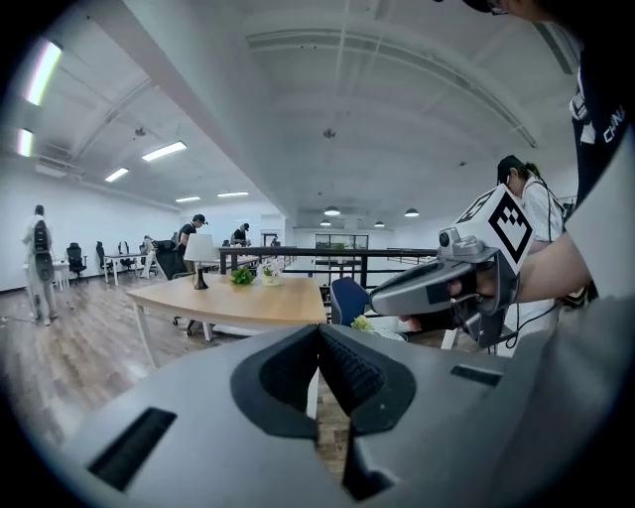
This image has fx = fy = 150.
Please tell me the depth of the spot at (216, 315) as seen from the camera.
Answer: 22.2 inches
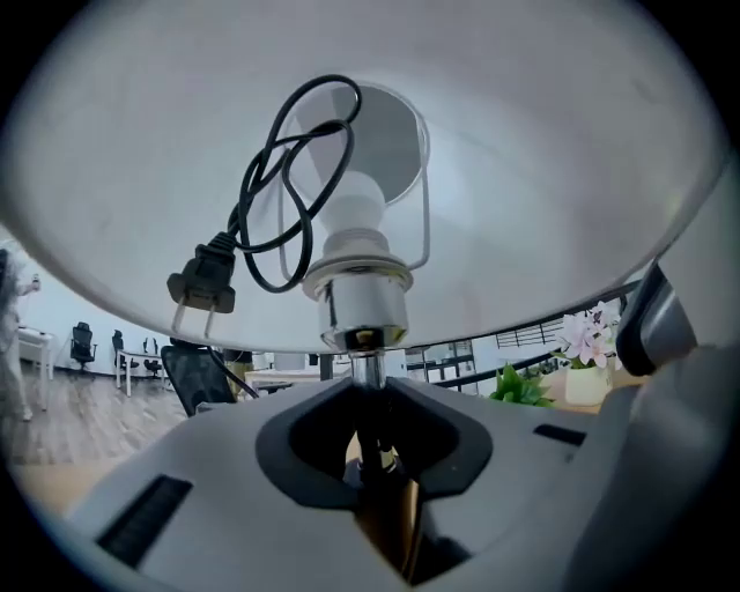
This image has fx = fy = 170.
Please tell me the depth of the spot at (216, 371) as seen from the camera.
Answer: 35.0 inches
